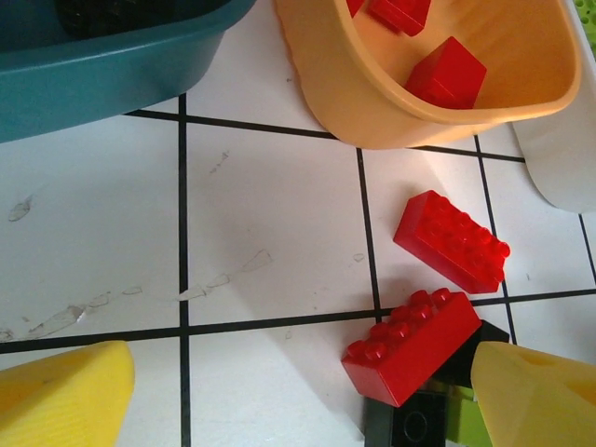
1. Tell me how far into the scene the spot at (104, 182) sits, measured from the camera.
15.8cm
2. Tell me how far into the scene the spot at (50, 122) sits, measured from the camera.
13.9cm
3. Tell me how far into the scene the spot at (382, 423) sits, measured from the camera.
16.4cm
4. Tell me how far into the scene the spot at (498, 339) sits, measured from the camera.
18.3cm
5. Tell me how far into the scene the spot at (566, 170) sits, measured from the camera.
24.2cm
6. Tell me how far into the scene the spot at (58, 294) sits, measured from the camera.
14.3cm
